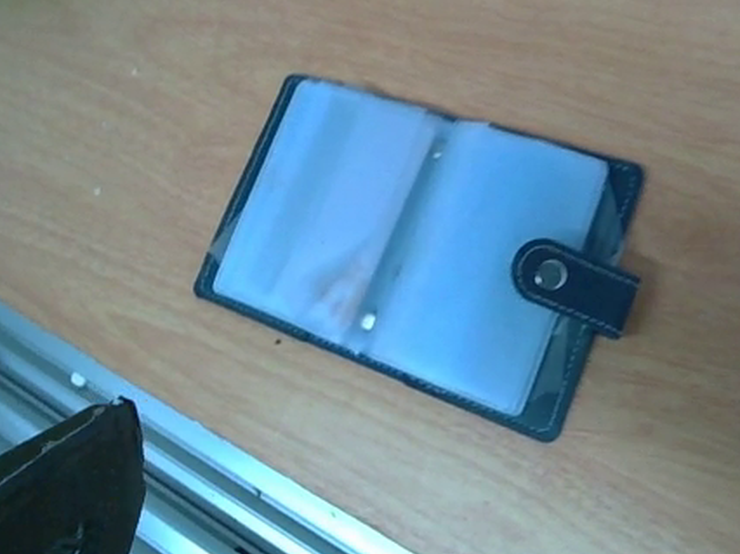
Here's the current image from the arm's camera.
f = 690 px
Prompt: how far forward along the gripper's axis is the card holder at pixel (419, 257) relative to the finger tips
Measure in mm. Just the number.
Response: 148

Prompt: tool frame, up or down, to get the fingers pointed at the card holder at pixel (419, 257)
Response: down

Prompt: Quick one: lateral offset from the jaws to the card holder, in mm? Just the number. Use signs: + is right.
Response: -13

